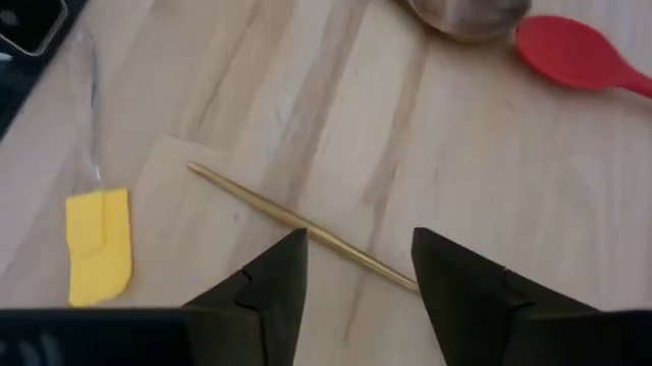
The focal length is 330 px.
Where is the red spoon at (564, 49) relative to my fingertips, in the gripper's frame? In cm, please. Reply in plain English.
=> The hand-frame displacement from the fingertips to the red spoon at (564, 49) is 12.9 cm right, 6.3 cm up and 11.3 cm forward.
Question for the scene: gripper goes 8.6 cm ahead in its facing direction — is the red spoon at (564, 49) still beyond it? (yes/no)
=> Yes
